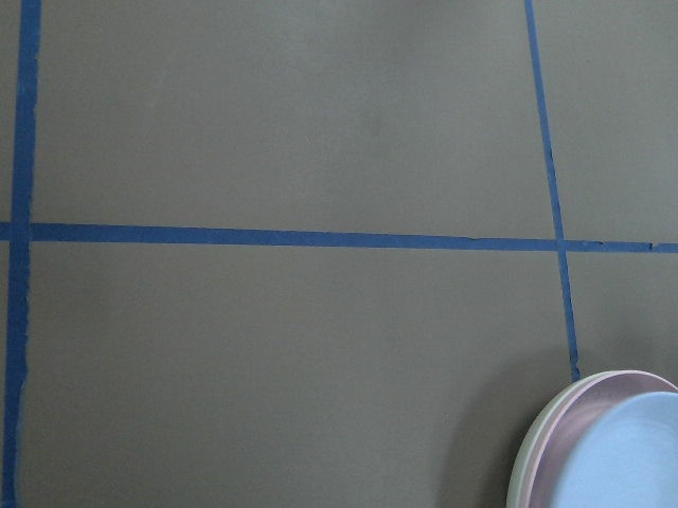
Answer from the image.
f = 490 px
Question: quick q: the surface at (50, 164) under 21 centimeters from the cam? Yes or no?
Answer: No

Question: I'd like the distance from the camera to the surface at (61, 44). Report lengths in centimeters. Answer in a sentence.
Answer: The estimated depth of the surface at (61, 44) from the camera is 28.5 centimeters.

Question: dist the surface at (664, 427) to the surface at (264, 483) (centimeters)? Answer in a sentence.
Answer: The 3D distance between the surface at (664, 427) and the surface at (264, 483) comes to 34.3 centimeters.

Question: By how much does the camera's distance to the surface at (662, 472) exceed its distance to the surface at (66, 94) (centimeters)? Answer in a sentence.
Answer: Along the optical axis, the surface at (662, 472) lies beyond the surface at (66, 94) by 13.2 centimeters.

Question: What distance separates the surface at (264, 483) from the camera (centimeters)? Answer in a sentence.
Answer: The distance between the lens and the surface at (264, 483) is 29.3 centimeters.

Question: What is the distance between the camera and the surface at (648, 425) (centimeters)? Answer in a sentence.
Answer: The camera is separated from the surface at (648, 425) by 41.2 centimeters.

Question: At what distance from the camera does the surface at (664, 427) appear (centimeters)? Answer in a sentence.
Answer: The estimated depth of the surface at (664, 427) from the camera is 41.5 centimeters.

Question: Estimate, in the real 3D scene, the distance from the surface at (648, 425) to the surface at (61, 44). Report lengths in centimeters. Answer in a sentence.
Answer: Between the surface at (648, 425) and the surface at (61, 44), the distance is 51.3 centimeters.

